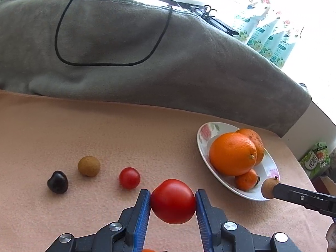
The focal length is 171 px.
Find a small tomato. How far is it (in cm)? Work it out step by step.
Location: (129, 178)
Endpoints: (121, 171), (137, 186)
Apparent span = √((137 - 121)² + (186 - 171)²) = 22 px
Real span ≈ 2.6 cm
Distance = focal length × real span / apparent span = 171 × 2.6 / 22 = 20.2 cm
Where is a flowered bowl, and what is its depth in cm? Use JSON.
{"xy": [205, 131], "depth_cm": 30.1}
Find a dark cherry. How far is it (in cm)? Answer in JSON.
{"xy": [57, 182], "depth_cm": 15.0}
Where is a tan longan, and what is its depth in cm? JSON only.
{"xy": [88, 165], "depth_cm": 17.8}
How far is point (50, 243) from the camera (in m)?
0.12
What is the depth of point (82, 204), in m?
0.16
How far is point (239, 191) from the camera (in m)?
0.24
